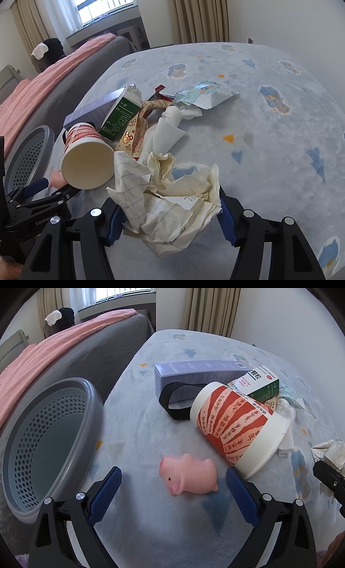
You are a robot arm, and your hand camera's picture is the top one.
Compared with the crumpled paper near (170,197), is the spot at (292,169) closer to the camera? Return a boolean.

False

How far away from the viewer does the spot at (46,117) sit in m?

Approx. 0.410 metres

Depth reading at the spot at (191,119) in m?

Approx. 0.224 metres

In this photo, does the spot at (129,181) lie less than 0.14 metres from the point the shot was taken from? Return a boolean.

True

